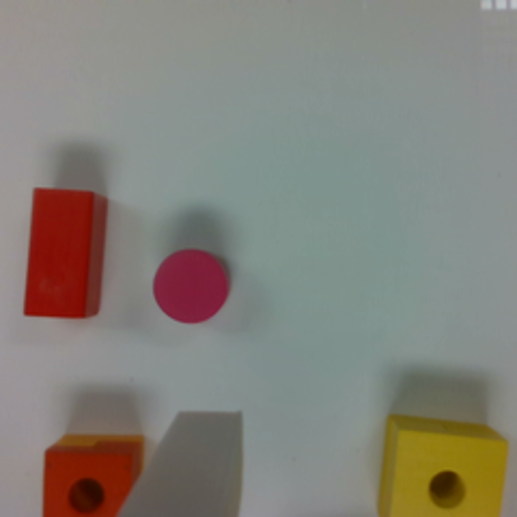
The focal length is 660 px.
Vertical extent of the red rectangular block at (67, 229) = 26mm
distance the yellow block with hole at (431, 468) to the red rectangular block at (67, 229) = 196mm
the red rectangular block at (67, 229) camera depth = 305mm
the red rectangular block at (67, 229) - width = 32mm
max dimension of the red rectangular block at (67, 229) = 57mm
